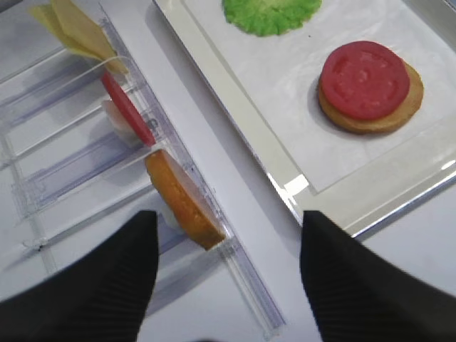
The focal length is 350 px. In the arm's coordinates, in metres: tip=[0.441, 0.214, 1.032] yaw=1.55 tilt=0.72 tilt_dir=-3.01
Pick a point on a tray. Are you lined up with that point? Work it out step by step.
Tray: at (412, 170)
Going straight down, the gripper lands at: (260, 261)
Gap right in the picture ≈ 0.145 m
Gap up in the picture ≈ 0.080 m
Picture right, in the arm's axes = (cos(yaw), sin(yaw)) = (cos(1.55), sin(1.55)) = (0.021, 1.000)
Picture up, in the arm's axes = (-sin(yaw), cos(yaw)) = (-1.000, 0.021)
Move = gap right · picture right + gap up · picture up = 0.145 · (0.021, 1.000) + 0.080 · (-1.000, 0.021) = (-0.077, 0.147) m
New position = tip + move = (0.441, 0.214) + (-0.077, 0.147) = (0.364, 0.361) m
Distance to move = √((-0.077)² + 0.147²) = 0.166 m
Lined up (within 0.02 m)? 0.166 ≥ 0.02, so no
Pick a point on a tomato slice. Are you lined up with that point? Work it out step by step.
Tomato slice: at (365, 76)
Going straight down, the gripper lands at: (260, 261)
Gap right in the picture ≈ 0.110 m
Gap up in the picture ≈ 0.169 m
Picture right, in the arm's axes = (cos(yaw), sin(yaw)) = (cos(1.55), sin(1.55)) = (0.021, 1.000)
Picture up, in the arm's axes = (-sin(yaw), cos(yaw)) = (-1.000, 0.021)
Move = gap right · picture right + gap up · picture up = 0.110 · (0.021, 1.000) + 0.169 · (-1.000, 0.021) = (-0.167, 0.114) m
New position = tip + move = (0.441, 0.214) + (-0.167, 0.114) = (0.274, 0.328) m
Distance to move = √((-0.167)² + 0.114²) = 0.202 m
Lined up (within 0.02 m)? 0.202 ≥ 0.02, so no
